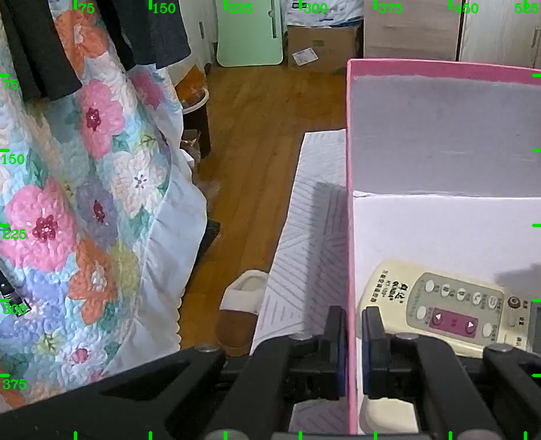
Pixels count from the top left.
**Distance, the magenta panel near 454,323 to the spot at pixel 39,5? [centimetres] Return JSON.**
{"result_cm": 80.6}

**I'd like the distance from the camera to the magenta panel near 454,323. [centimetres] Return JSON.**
{"result_cm": 21.1}

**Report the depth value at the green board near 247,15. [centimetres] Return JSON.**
{"result_cm": 216.9}

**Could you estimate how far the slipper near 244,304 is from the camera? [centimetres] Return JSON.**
{"result_cm": 109.8}

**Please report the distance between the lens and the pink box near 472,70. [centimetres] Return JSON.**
{"result_cm": 24.1}

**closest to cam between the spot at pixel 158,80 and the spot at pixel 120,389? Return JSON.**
{"result": "spot at pixel 120,389"}

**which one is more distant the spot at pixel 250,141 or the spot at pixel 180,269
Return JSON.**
{"result": "spot at pixel 250,141"}

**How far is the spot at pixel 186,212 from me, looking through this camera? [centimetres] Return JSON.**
{"result_cm": 112.3}

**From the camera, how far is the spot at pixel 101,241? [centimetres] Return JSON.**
{"result_cm": 85.3}

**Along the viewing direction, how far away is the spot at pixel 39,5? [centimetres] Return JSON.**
{"result_cm": 63.0}

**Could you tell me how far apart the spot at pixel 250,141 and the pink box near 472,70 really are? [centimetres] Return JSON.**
{"result_cm": 153.2}

